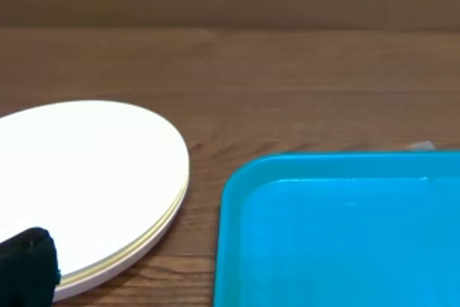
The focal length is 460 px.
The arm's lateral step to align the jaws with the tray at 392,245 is 7.6 cm right.
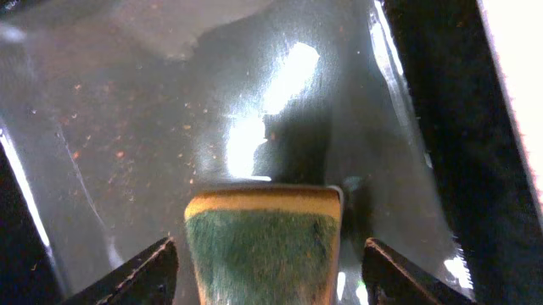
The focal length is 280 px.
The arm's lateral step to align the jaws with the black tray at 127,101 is 6.2 cm left.
